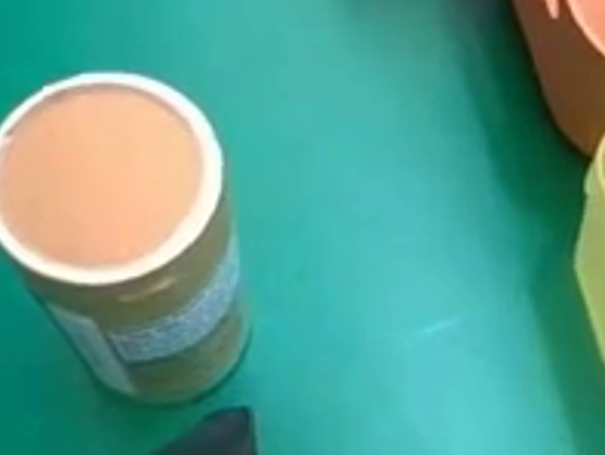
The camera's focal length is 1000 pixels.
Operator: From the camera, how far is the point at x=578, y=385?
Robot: 0.339 m
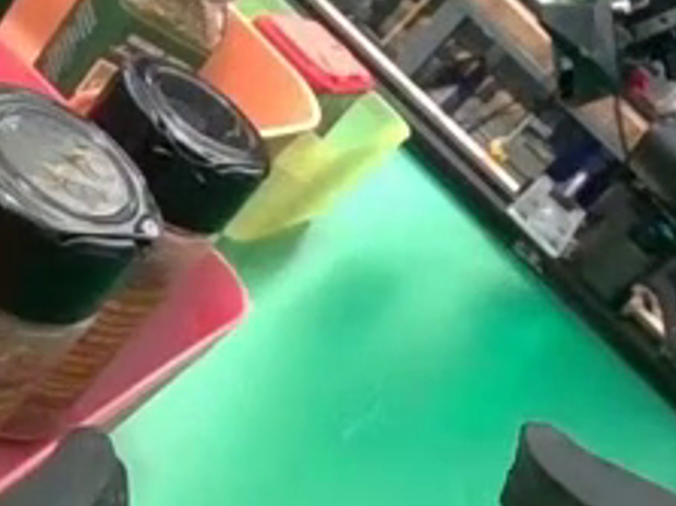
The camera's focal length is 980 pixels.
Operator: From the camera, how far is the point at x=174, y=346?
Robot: 0.278 m
